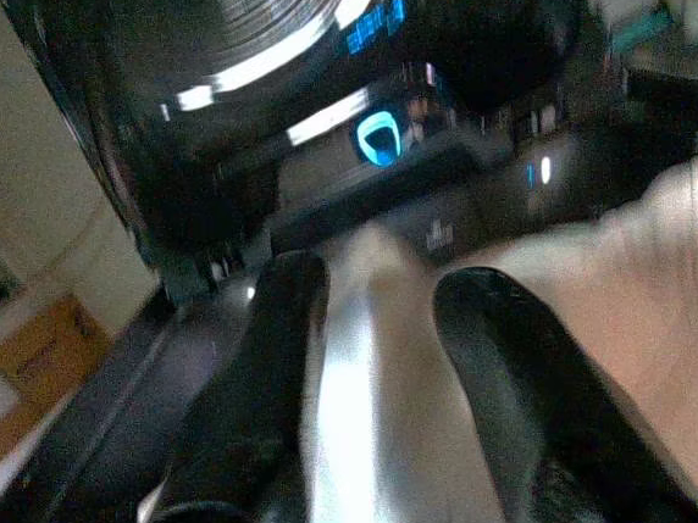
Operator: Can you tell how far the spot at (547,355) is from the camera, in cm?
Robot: 7.0 centimeters
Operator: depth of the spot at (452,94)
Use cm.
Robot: 37.9 centimeters
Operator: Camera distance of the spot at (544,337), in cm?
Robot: 7.3 centimeters
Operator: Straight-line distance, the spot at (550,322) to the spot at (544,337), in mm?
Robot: 6 millimeters
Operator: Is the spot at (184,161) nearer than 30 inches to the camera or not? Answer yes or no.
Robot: yes
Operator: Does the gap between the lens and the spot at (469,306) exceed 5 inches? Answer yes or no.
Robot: no
